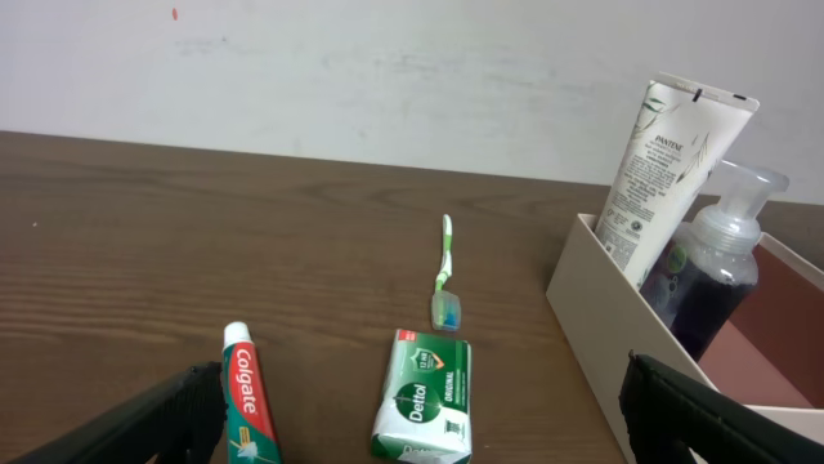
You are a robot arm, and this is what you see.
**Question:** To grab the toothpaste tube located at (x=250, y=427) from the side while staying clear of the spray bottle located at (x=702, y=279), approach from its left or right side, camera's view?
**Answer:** left

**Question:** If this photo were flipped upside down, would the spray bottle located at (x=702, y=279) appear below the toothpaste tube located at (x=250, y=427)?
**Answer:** yes

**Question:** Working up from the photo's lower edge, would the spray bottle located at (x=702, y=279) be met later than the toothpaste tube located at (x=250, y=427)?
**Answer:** yes

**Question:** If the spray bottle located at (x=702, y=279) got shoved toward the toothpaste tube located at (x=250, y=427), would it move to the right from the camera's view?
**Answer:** no

